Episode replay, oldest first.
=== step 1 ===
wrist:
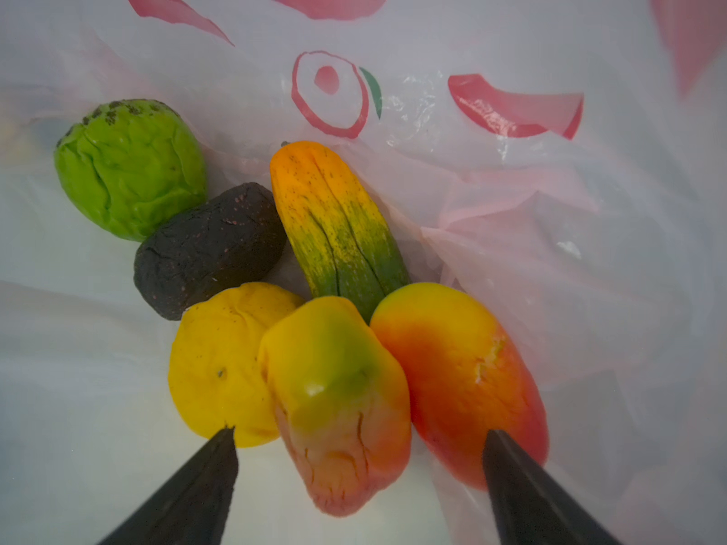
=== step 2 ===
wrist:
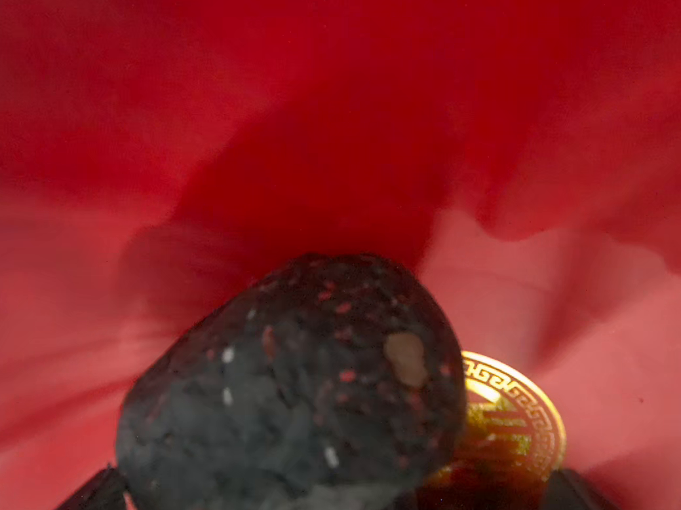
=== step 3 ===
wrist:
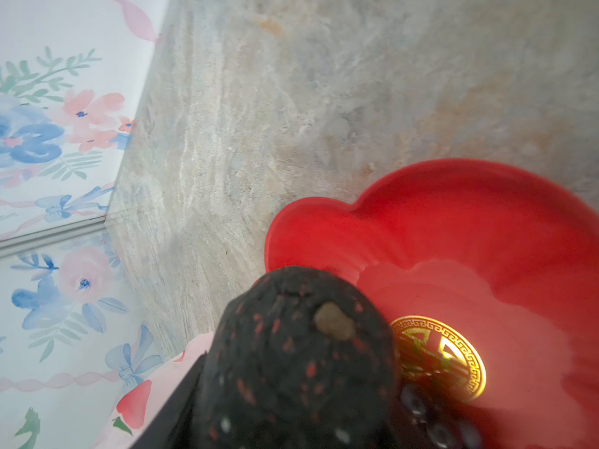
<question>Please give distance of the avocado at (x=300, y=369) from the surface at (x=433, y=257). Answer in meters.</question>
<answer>That's roughly 0.127 m.</answer>
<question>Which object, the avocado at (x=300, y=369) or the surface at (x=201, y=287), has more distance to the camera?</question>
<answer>The farther one is the surface at (x=201, y=287).</answer>
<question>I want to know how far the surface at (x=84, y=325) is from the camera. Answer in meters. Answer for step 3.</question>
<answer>Roughly 0.610 m.</answer>
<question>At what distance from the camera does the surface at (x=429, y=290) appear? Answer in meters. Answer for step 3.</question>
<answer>The depth is 0.167 m.</answer>
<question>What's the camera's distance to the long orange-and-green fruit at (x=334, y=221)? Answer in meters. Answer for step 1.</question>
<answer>It's roughly 0.143 m from the lens.</answer>
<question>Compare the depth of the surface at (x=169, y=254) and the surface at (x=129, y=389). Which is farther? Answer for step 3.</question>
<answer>The surface at (x=129, y=389) is the farther one.</answer>
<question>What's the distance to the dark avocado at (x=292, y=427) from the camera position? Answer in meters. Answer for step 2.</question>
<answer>It's about 0.071 m away.</answer>
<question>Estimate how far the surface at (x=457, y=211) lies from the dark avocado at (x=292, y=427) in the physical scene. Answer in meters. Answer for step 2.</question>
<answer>0.050 m or so.</answer>
